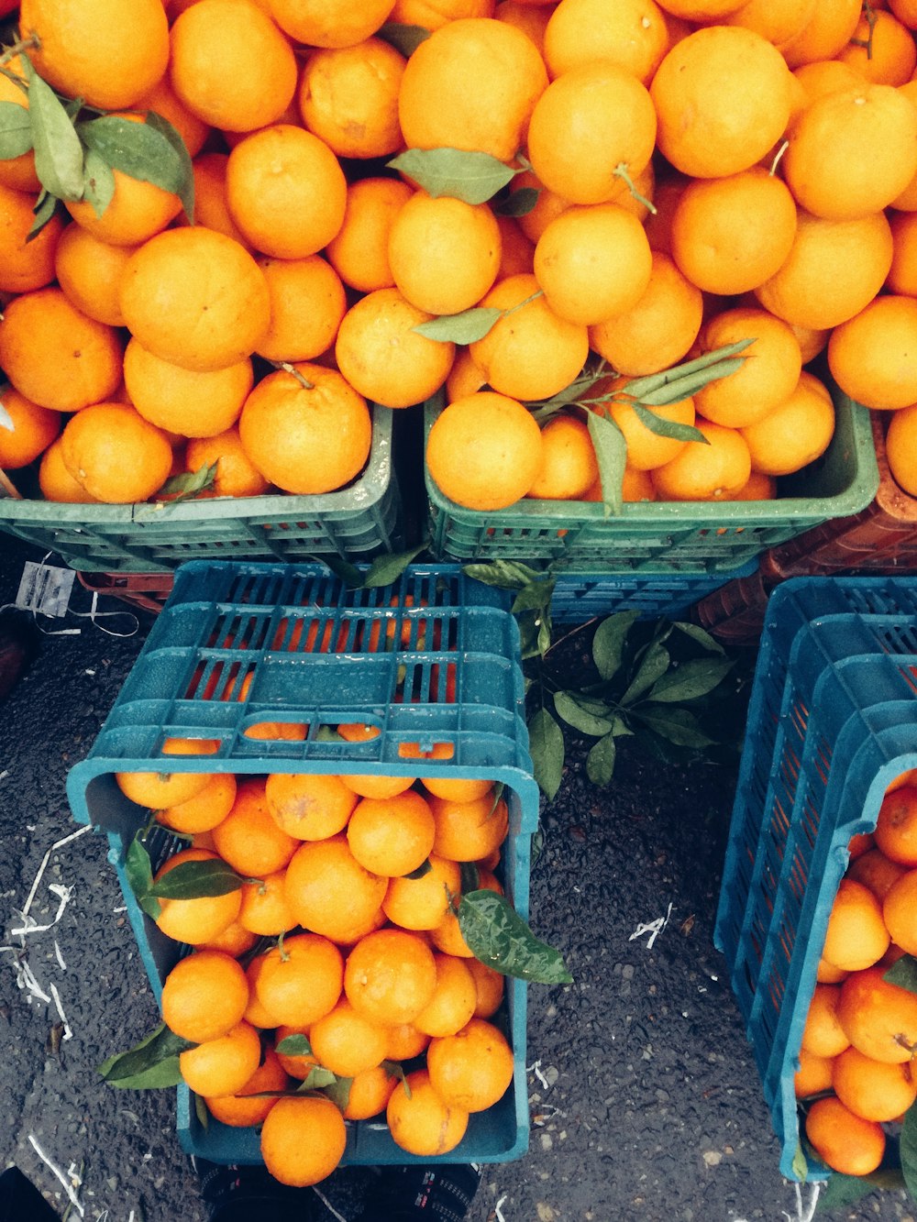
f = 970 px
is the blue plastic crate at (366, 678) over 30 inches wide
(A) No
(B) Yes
(A)

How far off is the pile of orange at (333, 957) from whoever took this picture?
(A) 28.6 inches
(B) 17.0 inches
(A)

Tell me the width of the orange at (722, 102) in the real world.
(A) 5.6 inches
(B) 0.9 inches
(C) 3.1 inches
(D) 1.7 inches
(C)

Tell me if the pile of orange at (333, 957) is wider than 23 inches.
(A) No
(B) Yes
(A)

